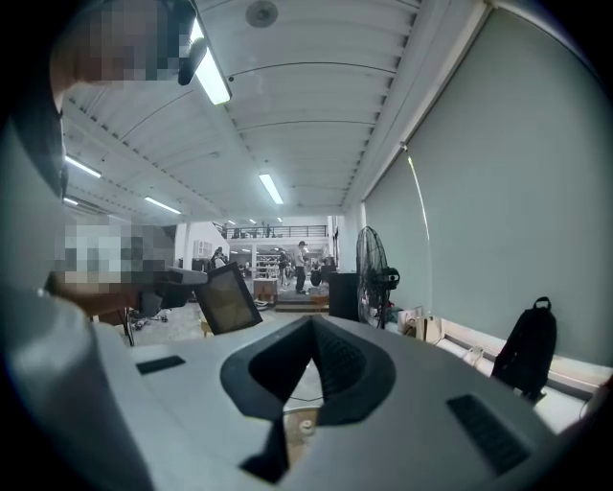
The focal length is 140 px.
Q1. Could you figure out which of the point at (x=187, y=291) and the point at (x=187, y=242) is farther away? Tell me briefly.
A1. The point at (x=187, y=242) is more distant.

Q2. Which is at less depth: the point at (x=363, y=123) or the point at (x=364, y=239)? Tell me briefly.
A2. The point at (x=364, y=239) sits closer.

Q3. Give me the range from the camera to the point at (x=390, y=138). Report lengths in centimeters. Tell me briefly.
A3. Looks like 146 centimetres.

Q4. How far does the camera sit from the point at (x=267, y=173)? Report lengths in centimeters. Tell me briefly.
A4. Roughly 209 centimetres.

